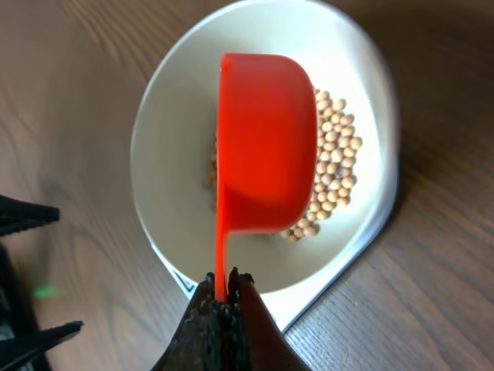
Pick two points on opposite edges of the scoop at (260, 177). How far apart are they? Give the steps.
Physical size ≈ 2.7 cm
Edge pixels: (217, 177), (313, 178)
Apparent size = sqrt((313 - 217)^2 + (178 - 177)^2) = 96 px
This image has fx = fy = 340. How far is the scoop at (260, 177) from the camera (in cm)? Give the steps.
Distance = focal length * physical size / apparent size = 340 * 2.7 / 96 = 9.6 cm
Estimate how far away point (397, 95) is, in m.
0.236
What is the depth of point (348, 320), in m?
0.242
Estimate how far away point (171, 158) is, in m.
0.253
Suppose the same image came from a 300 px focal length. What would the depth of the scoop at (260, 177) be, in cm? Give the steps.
Distance = focal length * physical size / apparent size = 300 * 2.7 / 96 = 8.4 cm
